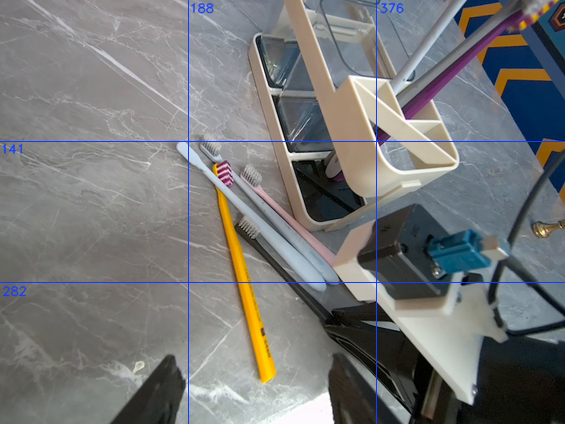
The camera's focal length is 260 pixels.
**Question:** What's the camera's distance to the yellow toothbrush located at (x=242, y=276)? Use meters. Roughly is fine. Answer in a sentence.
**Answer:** It's about 0.22 m away.

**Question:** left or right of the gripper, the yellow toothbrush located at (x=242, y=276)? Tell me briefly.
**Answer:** The yellow toothbrush located at (x=242, y=276)? left.

